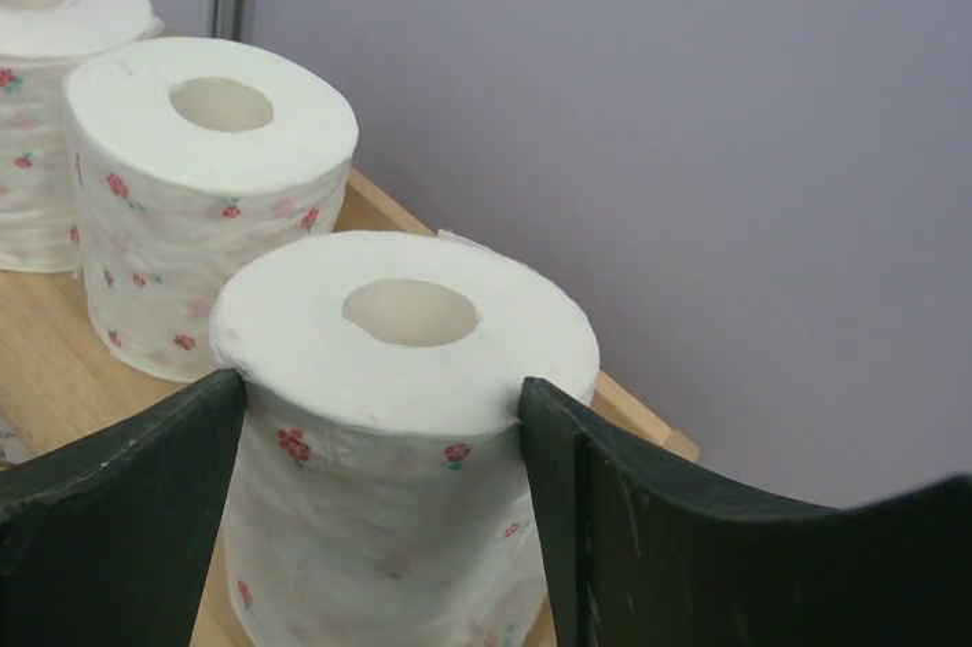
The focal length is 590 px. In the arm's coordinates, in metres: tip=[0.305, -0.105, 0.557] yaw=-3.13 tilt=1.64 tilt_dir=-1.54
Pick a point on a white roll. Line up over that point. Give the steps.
White roll: at (396, 426)
Going straight down, the gripper lands at: (377, 385)
Gap right in the picture ≈ 0.003 m
Gap up in the picture ≈ -0.018 m
Picture right, in the arm's axes = (cos(yaw), sin(yaw)) = (cos(-3.13), sin(-3.13)) = (-1.000, -0.012)
Picture up, in the arm's axes = (-sin(yaw), cos(yaw)) = (0.012, -1.000)
Move = gap right × picture right + gap up × picture up = 0.003 × (-1.000, -0.012) + (-0.018) × (0.012, -1.000) = (-0.003, 0.018) m
New position = tip + move = (0.305, -0.105) + (-0.003, 0.018) = (0.302, -0.087) m
Distance to move = √((-0.003)² + 0.018²) = 0.018 m
Lined up already (within 0.02 m)? 0.018 < 0.02, so yes
